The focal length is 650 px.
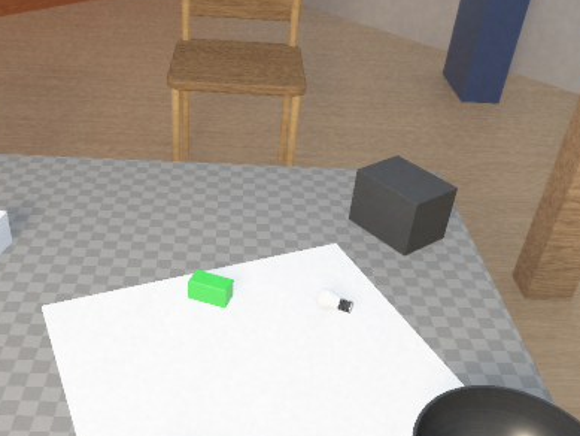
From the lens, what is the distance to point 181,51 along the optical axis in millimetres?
2257

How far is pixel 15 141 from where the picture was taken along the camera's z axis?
2589 millimetres

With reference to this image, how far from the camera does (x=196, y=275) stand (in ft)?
2.266

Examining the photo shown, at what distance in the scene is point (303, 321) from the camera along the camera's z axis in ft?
2.241

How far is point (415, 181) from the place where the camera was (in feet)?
2.649

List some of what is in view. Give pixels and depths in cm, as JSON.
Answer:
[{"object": "box", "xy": [401, 203], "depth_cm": 78.0}]

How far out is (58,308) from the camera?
2.174 feet
